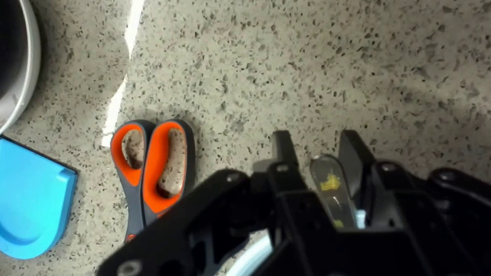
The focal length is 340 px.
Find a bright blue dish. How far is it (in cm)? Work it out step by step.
Position in the image: (24, 202)
Edge pixels: (9, 256), (31, 149)
Size in pixels = sqrt((31 - 9)^2 + (256 - 149)^2) = 109 px
Real size ≈ 10.4 cm
Distance = focal length * real size / size in pixels = 340 * 10.4 / 109 = 32.4 cm
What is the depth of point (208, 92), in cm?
26.4
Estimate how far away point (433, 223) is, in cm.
9.1
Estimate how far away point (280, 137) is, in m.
0.162
